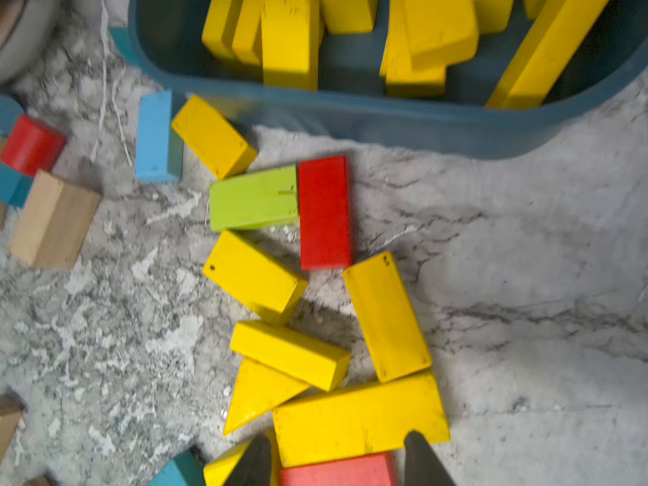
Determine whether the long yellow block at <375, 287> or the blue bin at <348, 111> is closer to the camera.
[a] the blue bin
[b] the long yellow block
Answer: [a]
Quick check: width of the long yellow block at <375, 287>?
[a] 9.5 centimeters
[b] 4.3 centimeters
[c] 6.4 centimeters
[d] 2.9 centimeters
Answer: [d]
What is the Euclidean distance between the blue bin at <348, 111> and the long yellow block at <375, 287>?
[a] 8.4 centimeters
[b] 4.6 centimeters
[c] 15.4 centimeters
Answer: [a]
